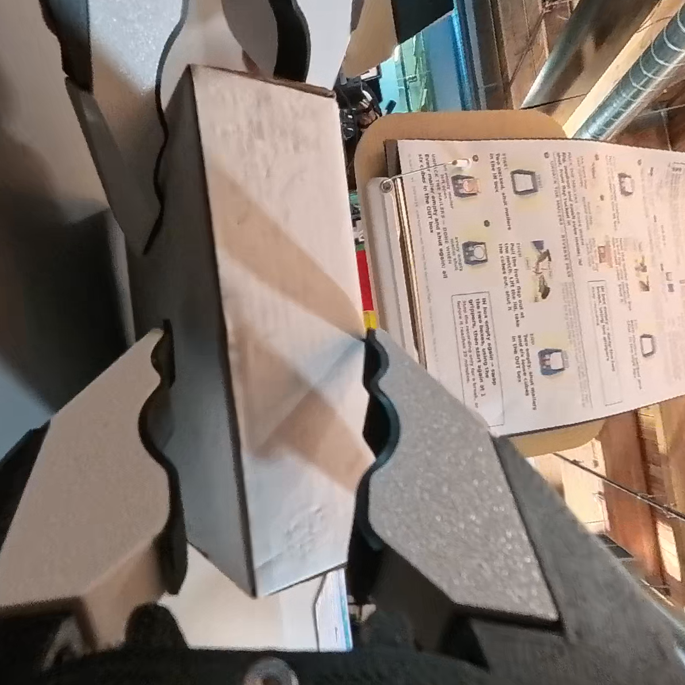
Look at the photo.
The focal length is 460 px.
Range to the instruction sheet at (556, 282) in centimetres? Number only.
49.9
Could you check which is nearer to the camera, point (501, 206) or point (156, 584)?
point (156, 584)
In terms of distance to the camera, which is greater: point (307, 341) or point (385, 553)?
point (307, 341)
